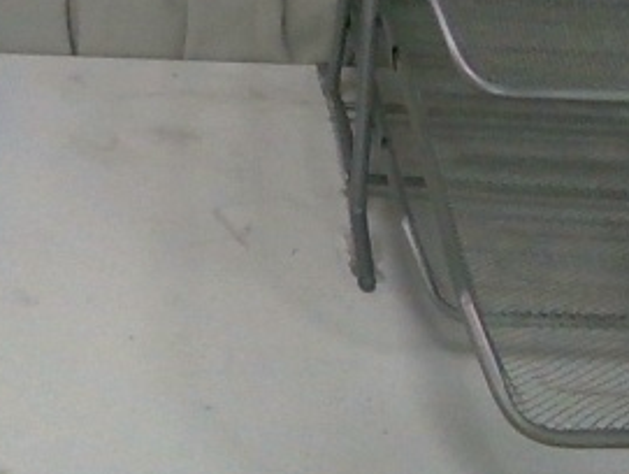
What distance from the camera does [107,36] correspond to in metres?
0.71

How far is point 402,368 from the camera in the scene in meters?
0.48

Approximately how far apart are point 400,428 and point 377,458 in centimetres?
2.2

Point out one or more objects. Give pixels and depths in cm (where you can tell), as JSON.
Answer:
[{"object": "rack", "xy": [421, 42]}, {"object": "white table", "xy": [142, 256], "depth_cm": 53.4}]

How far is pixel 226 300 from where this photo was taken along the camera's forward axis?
512 mm

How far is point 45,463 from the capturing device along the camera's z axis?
41.0 centimetres

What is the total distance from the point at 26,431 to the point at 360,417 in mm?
157

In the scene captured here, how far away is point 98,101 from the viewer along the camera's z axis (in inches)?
26.75

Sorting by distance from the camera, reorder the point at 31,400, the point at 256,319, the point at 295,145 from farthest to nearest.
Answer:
the point at 295,145
the point at 256,319
the point at 31,400

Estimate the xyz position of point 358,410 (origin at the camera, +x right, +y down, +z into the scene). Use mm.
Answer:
(20, 82, 459)

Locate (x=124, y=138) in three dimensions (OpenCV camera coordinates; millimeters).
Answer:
(-134, -69, 639)

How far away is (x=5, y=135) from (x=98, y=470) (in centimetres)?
30.1

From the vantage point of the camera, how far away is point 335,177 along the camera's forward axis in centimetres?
62.6

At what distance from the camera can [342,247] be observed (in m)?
0.56

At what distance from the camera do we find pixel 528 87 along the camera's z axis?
39.1 centimetres

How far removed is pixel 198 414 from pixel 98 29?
0.38 metres

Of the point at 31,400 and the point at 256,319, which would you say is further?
the point at 256,319
